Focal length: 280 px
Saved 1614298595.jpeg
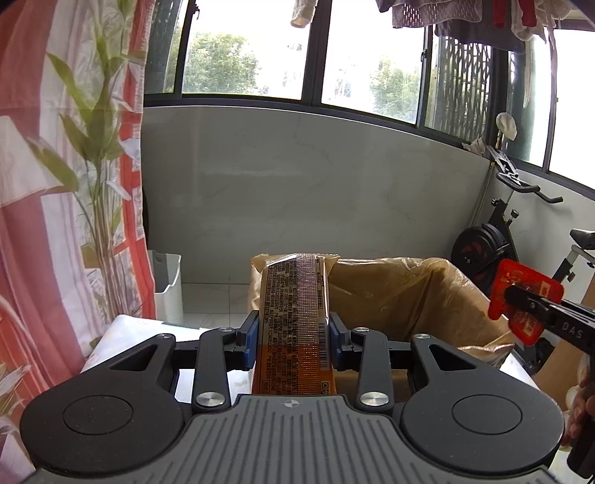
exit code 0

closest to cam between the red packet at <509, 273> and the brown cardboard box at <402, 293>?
red packet

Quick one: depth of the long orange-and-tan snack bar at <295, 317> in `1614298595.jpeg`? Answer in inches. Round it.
5

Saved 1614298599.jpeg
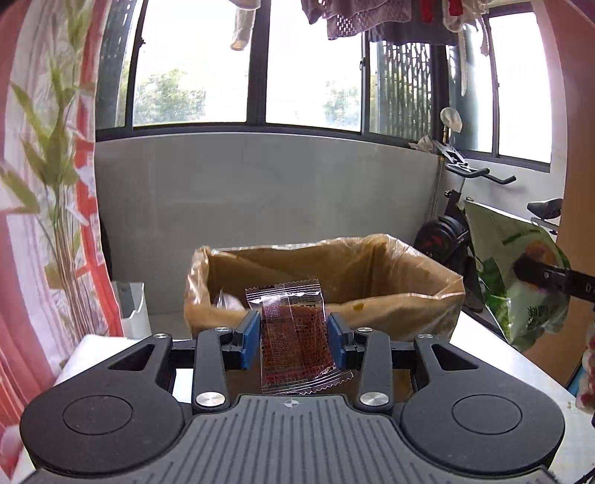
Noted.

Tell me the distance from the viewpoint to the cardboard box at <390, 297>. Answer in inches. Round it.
10

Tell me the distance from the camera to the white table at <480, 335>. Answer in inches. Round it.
20

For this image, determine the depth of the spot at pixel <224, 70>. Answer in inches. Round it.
51

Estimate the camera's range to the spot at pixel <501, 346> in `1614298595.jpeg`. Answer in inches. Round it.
9

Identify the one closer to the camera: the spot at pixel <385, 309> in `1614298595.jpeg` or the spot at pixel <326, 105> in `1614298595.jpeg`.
spot at pixel <385, 309> in `1614298595.jpeg`

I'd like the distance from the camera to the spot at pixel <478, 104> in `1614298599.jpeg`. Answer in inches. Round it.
59

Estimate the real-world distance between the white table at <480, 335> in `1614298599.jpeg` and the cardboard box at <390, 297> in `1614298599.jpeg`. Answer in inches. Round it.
18

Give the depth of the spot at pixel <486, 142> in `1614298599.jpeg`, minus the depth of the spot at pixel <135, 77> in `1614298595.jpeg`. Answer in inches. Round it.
41

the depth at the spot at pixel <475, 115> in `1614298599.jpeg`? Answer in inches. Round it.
62

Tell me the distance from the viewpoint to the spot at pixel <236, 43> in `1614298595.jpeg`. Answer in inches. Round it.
46

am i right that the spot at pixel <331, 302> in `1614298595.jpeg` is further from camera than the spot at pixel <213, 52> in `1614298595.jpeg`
No.

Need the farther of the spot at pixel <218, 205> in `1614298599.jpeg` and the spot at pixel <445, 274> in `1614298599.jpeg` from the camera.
spot at pixel <218, 205> in `1614298599.jpeg`

